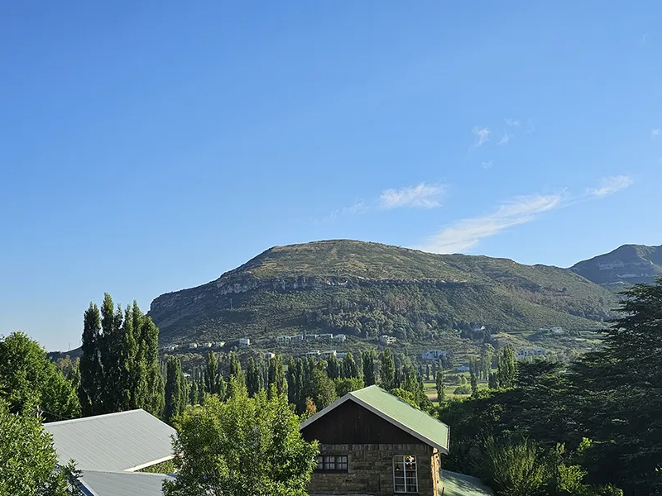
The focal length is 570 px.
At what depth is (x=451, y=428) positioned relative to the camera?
5140 cm

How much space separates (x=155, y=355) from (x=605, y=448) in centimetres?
3442

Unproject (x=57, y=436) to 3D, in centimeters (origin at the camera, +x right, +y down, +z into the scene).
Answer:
(-1337, 919, 2778)

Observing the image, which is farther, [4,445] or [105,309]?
[105,309]

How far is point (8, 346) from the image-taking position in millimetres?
46094

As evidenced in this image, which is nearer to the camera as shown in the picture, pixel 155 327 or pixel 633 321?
pixel 633 321

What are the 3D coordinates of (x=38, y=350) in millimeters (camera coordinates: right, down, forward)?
(-25357, 8918, 49252)

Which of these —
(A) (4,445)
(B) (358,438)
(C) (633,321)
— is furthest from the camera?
(C) (633,321)

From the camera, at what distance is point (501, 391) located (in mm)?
52103

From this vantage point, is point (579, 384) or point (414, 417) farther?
point (579, 384)

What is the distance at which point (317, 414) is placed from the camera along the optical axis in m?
25.4

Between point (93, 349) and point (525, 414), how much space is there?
3536 cm

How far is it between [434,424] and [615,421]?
12.5m

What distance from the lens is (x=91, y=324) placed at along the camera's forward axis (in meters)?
46.7

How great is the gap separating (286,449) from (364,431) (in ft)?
44.1

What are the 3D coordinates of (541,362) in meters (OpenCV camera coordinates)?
(19.18, 10.44, 51.92)

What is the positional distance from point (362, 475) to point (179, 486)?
47.8 ft

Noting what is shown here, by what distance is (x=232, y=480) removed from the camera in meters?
11.2

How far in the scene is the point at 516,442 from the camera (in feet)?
130

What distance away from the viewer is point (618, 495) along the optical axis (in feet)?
96.7

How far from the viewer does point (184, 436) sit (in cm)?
1199

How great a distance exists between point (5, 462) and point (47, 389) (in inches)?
1652

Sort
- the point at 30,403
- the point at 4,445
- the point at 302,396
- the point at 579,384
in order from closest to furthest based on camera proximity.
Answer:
the point at 4,445 < the point at 30,403 < the point at 579,384 < the point at 302,396
